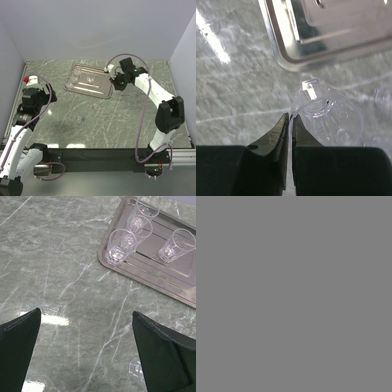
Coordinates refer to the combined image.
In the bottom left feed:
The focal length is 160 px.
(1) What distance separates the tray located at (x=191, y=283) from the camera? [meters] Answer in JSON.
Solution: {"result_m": 0.44}
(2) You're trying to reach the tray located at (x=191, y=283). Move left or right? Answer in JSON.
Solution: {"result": "right"}
